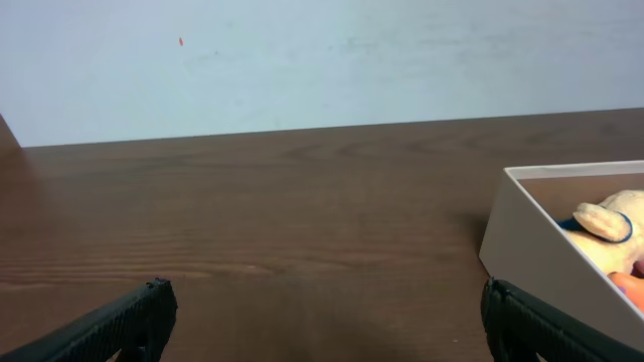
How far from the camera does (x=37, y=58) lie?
52.2 centimetres

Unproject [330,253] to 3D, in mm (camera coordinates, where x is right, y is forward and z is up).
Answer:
(6, 336, -74)

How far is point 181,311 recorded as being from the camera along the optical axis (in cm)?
28.5

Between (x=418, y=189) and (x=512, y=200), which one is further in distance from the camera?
(x=418, y=189)

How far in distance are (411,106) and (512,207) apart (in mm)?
359

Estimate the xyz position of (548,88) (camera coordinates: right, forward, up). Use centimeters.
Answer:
(40.1, 57.9, 16.6)

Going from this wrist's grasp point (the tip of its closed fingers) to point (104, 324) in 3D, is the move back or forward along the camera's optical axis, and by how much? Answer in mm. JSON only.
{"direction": "back", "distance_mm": 26}

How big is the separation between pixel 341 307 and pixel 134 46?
0.511 metres

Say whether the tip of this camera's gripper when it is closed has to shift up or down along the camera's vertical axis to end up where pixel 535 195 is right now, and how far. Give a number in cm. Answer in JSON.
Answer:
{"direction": "up", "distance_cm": 2.1}

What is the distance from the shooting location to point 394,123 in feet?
1.978

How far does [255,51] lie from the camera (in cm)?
52.4

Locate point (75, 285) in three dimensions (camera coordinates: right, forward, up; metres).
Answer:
(-0.244, 0.316, -0.102)

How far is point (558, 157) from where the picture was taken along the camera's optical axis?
0.475 m

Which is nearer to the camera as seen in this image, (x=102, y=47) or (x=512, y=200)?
(x=512, y=200)

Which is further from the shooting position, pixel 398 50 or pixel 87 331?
pixel 398 50

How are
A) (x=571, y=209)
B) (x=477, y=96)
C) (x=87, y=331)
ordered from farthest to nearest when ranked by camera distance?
(x=477, y=96), (x=571, y=209), (x=87, y=331)

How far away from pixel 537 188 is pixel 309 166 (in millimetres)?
294

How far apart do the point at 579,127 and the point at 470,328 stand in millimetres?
489

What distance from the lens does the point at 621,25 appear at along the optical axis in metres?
0.533

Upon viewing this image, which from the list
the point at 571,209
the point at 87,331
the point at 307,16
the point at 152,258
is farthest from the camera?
the point at 307,16

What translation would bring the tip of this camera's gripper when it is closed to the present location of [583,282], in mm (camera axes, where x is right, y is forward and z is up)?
(154, 96, -26)

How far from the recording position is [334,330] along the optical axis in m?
0.264

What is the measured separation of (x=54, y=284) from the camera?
1.042ft

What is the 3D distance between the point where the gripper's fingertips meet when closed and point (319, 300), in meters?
0.207

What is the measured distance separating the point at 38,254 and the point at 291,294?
29.1 cm

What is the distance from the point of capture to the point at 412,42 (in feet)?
1.724

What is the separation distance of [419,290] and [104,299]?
0.289m
